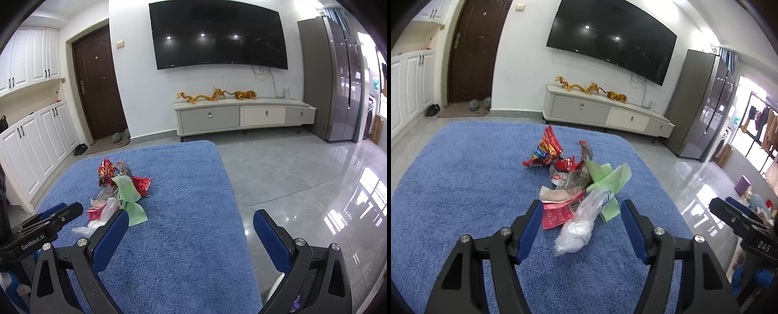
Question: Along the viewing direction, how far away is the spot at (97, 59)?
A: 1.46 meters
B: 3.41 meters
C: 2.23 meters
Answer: A

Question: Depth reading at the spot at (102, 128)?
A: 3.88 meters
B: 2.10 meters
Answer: B

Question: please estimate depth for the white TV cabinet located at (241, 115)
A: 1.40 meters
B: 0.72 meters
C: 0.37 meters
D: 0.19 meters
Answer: A

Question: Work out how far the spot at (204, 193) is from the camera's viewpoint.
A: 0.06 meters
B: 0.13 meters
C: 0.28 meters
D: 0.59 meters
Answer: C

